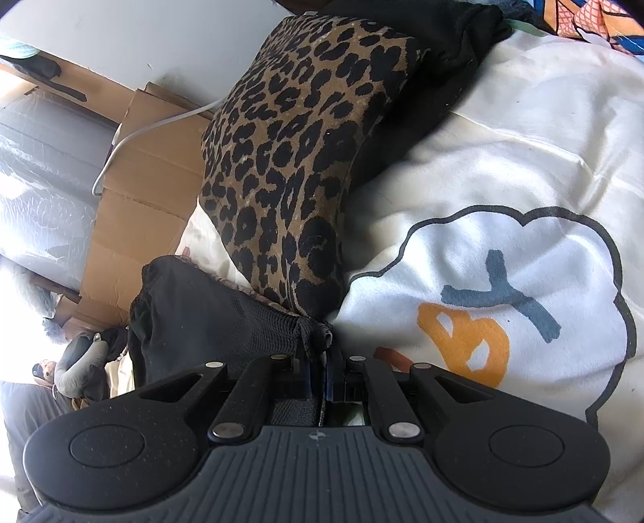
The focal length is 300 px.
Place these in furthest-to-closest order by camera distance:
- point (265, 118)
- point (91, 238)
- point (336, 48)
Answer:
point (91, 238), point (265, 118), point (336, 48)

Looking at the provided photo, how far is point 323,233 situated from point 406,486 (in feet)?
0.426

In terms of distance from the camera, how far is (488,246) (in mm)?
109

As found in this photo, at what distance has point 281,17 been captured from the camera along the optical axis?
0.323 metres

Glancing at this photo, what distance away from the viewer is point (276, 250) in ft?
0.650

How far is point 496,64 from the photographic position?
12.5 centimetres

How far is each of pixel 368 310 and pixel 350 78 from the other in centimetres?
13.3

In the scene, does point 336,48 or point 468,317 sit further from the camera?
point 336,48

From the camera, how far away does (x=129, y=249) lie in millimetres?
614

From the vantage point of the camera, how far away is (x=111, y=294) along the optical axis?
742mm

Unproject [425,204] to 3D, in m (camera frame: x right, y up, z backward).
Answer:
(0.055, 0.033, -0.141)

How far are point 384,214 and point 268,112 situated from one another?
0.384ft

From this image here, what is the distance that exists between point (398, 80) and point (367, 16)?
0.345ft

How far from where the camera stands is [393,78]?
0.134 metres

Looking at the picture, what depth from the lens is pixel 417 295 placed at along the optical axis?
0.127 meters

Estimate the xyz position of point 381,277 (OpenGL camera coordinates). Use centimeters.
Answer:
(3.2, -0.3, -14.2)

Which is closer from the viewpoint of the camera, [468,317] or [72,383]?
[468,317]

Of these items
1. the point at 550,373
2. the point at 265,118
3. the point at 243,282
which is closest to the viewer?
the point at 550,373

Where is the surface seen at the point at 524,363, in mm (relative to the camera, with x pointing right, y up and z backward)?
(76, -34, -87)

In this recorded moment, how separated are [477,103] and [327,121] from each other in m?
0.087

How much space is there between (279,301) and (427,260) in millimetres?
109

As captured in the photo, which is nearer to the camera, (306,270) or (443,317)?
(443,317)

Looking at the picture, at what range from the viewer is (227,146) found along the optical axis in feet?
0.731
